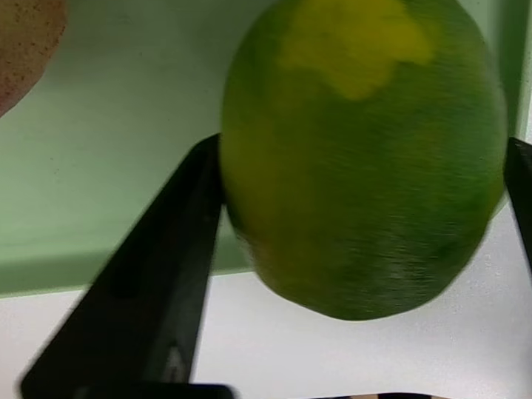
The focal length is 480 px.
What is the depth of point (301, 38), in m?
0.09
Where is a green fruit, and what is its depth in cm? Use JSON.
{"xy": [364, 115], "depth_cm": 8.8}
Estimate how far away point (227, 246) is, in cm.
18.1
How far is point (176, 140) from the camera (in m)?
0.15
